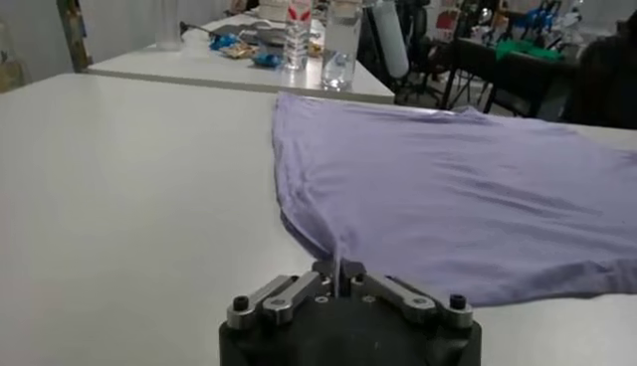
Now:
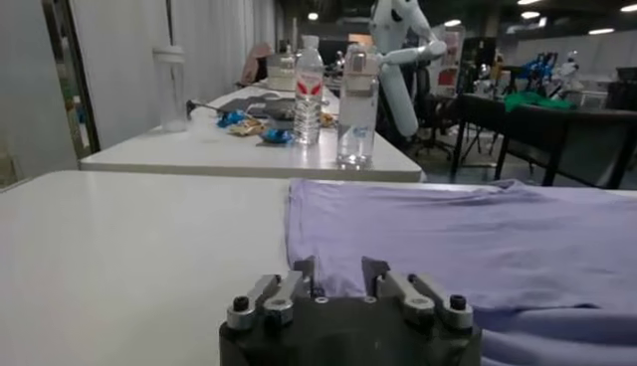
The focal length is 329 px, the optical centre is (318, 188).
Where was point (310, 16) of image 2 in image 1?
out of view
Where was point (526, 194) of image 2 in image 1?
[476, 118]
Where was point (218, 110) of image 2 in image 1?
[210, 33]
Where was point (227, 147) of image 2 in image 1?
[220, 67]
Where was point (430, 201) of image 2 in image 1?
[395, 117]
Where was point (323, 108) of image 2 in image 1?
[313, 39]
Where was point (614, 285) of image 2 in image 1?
[514, 175]
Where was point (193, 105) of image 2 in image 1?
[186, 27]
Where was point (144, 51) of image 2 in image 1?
out of view
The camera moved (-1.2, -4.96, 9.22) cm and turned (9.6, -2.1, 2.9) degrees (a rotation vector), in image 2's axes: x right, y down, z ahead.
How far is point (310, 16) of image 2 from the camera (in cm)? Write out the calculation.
In image 1: out of view, so can't triangulate
Depth ≈ 655.4 cm
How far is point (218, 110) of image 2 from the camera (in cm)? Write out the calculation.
In image 1: (210, 33)
Lens distortion: small
Corrected for the turn = (210, 33) rotated by (-9.6, 2.1, -2.9) degrees = (223, 102)
Parallax in y = 102 - 110 = -8 px, too small to triangulate
Depth ≈ 96.1 cm
